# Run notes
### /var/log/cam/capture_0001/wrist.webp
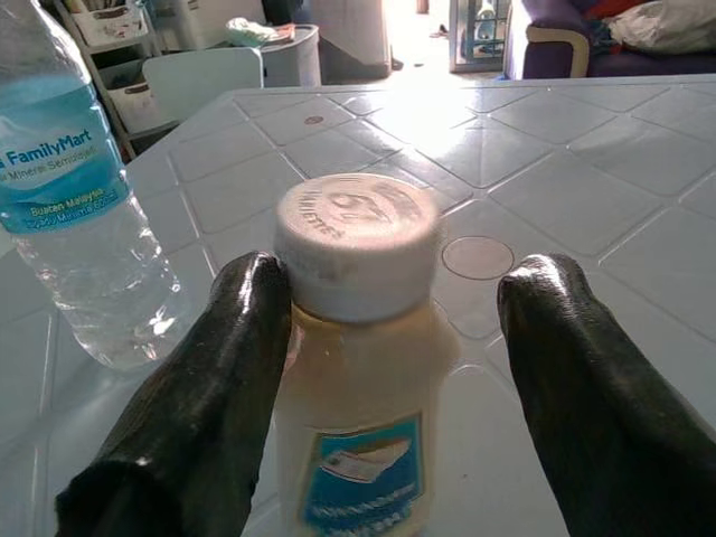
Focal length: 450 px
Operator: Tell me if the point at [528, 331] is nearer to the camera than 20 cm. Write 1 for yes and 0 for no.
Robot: 1
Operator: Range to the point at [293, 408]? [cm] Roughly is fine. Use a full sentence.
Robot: The photo places the point at [293, 408] at a depth of 11 cm.
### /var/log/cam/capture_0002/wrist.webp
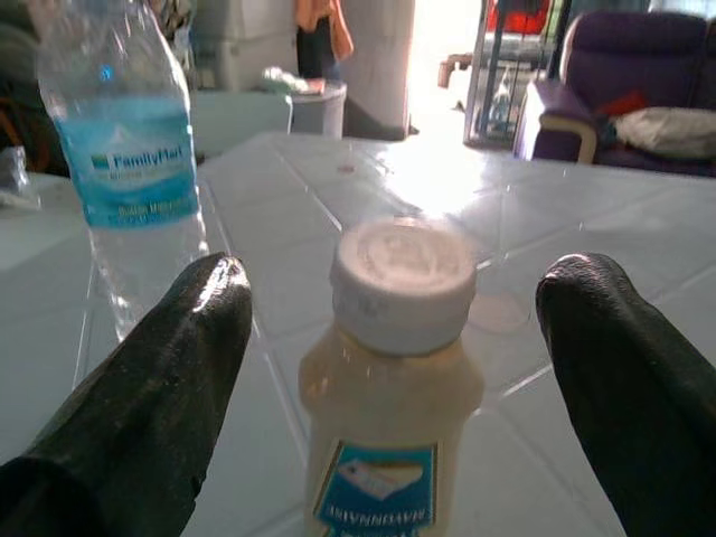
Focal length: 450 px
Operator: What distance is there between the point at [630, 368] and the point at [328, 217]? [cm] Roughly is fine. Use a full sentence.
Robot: Taking depth into account, the point at [630, 368] and the point at [328, 217] are 39 cm apart.
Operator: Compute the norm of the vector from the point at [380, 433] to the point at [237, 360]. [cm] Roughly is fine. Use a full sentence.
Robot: The straight-line distance between the point at [380, 433] and the point at [237, 360] is 4 cm.
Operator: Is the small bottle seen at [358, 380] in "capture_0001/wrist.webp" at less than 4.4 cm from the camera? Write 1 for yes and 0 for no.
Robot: 0
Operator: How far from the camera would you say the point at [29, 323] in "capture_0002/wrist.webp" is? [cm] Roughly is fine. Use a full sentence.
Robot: From where the picture was taken, the point at [29, 323] in "capture_0002/wrist.webp" is about 30 cm away.
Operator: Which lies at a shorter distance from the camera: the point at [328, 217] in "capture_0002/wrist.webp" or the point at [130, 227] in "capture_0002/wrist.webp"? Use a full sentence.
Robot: Between the point at [328, 217] in "capture_0002/wrist.webp" and the point at [130, 227] in "capture_0002/wrist.webp", the one more in the foreground is the point at [130, 227] in "capture_0002/wrist.webp".
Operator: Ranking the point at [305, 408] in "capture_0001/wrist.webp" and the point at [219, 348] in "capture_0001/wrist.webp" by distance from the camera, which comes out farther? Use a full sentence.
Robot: Comparing how far the point at [305, 408] in "capture_0001/wrist.webp" and the point at [219, 348] in "capture_0001/wrist.webp" are from the camera, the farther is the point at [305, 408] in "capture_0001/wrist.webp".
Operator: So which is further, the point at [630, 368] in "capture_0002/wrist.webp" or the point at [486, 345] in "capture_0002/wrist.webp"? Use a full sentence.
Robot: For the point at [630, 368] in "capture_0002/wrist.webp" versus the point at [486, 345] in "capture_0002/wrist.webp", the deeper object is the point at [486, 345] in "capture_0002/wrist.webp".
